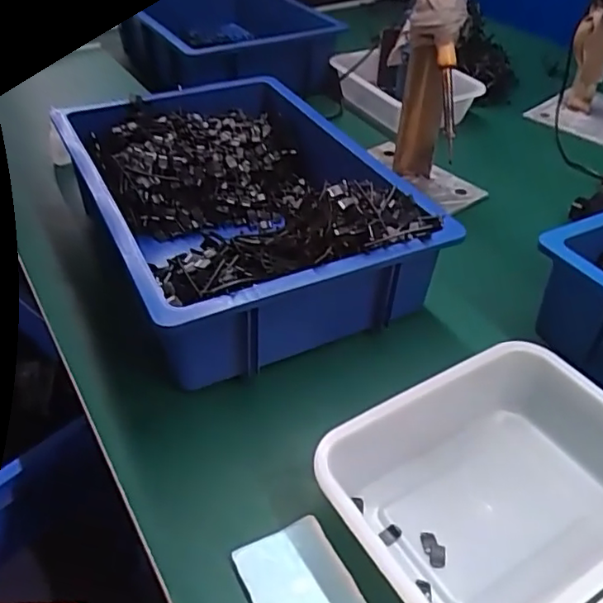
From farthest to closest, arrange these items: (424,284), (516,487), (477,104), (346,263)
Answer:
1. (477,104)
2. (424,284)
3. (346,263)
4. (516,487)

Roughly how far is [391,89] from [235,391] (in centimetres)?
62.5

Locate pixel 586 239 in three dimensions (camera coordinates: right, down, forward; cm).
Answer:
(28.8, -6.3, 60.1)

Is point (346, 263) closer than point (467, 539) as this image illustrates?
No

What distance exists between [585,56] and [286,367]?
79.5 cm

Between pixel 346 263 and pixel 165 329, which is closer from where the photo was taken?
pixel 165 329

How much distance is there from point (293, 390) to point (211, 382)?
0.262ft

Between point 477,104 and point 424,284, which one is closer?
point 424,284

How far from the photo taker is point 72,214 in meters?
0.801

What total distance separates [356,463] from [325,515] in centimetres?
4.9

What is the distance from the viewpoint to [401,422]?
0.488 m

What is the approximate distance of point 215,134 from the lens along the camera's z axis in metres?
0.762

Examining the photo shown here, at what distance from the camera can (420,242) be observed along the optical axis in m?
0.568

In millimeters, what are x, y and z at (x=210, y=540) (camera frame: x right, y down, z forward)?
(-69, 182, 451)

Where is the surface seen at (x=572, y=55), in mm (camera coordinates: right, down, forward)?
(472, -427, 1033)

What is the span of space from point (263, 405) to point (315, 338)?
0.083 meters

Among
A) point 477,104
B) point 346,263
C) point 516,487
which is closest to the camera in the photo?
point 516,487

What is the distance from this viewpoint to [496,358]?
1.732 feet

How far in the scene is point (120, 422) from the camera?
20.99 inches

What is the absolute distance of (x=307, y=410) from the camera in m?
0.558

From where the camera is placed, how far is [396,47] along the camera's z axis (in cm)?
74.4

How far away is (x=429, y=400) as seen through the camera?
1.639ft

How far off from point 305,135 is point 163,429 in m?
0.461
